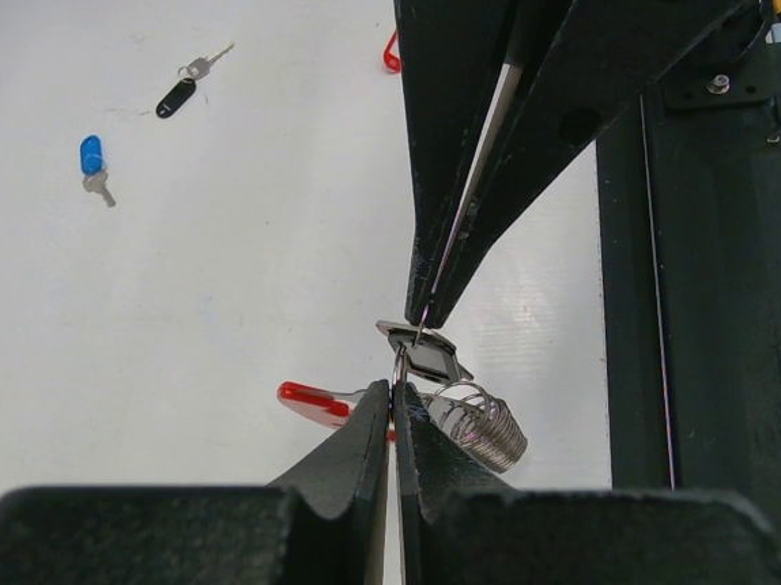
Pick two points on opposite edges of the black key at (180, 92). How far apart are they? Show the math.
Real span ≈ 4.8 cm
Opposite edges: (158, 115), (193, 80)
Span in the image = sqrt((193 - 158)^2 + (115 - 80)^2) = 49 px
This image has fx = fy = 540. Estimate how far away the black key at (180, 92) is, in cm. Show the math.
Depth = focal length * real span / span in the image = 540 * 4.8 / 49 = 52.9 cm
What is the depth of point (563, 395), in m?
0.343
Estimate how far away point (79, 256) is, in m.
0.477
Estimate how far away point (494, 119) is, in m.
0.109
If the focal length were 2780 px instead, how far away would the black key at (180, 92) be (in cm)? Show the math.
Depth = focal length * real span / span in the image = 2780 * 4.8 / 49 = 272.3 cm
